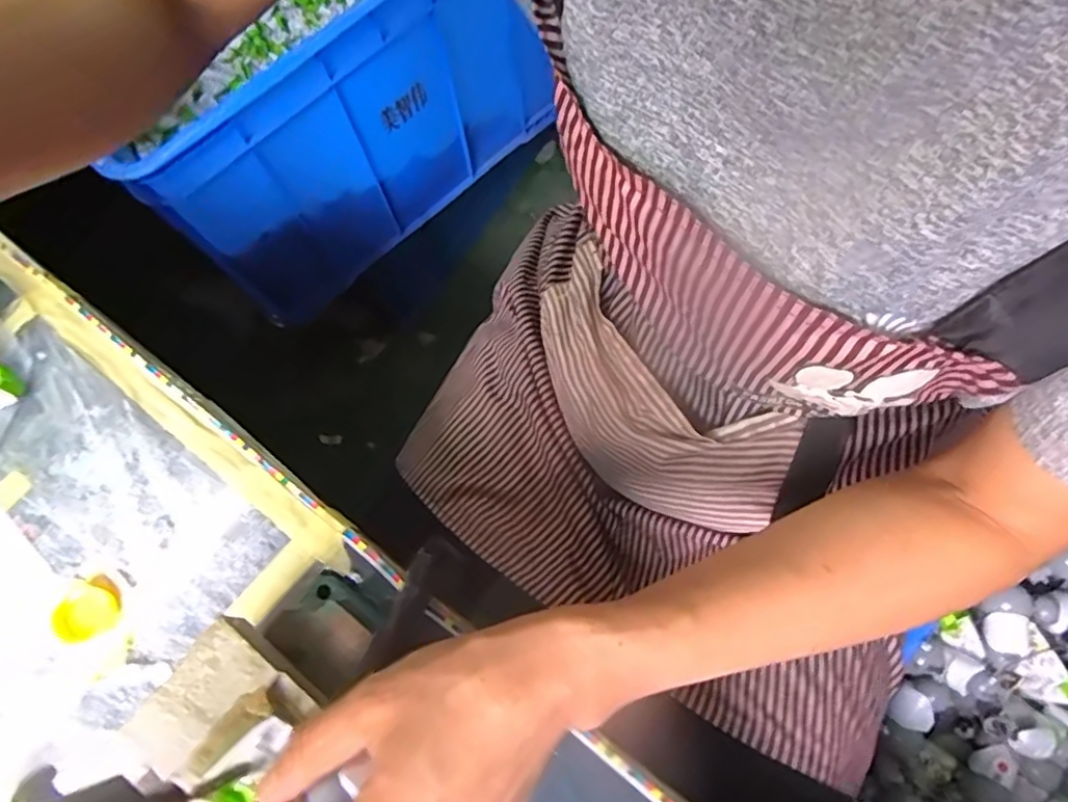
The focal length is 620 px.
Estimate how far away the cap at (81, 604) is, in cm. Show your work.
Endpoints: (50, 613), (122, 613)
True size ≈ 3.8 cm
Size in pixels = 122 - 50 = 72 px
Depth = focal length * true size / size in pixels = 620 * 3.8 / 72 = 32.7 cm
